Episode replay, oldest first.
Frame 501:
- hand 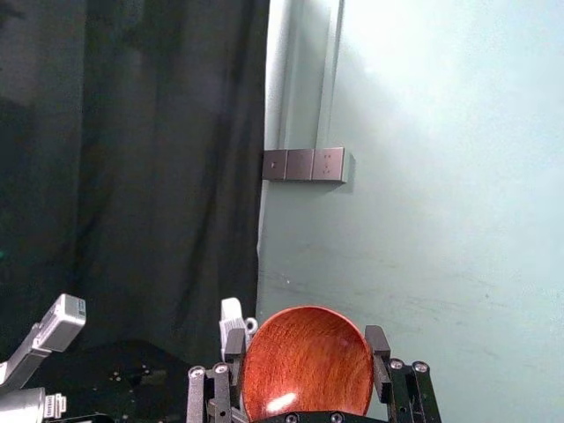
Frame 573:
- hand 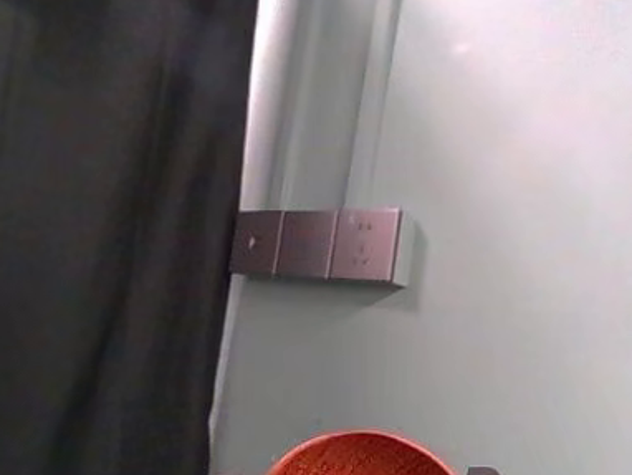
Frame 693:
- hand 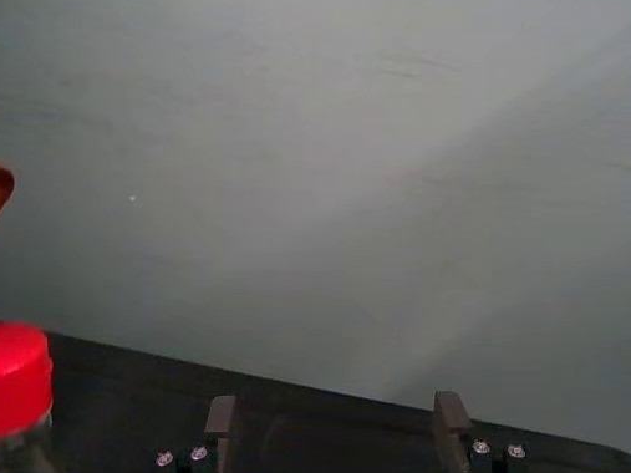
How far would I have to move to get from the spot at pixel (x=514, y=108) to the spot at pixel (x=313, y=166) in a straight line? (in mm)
roughly 264 millimetres
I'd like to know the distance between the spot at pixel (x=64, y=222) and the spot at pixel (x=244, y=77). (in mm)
Somewhere around 360 millimetres.
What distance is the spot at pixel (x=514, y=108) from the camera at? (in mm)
Roughly 612 millimetres from the viewpoint.
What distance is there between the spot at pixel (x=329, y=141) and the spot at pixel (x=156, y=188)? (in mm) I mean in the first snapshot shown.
That's roughly 471 millimetres.
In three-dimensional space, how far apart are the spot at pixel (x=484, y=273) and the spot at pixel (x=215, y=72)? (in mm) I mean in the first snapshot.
roughly 829 millimetres
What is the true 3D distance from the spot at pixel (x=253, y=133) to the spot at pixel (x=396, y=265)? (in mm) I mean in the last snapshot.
roughly 270 millimetres
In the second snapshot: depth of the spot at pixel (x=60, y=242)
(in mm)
Roughly 796 millimetres.
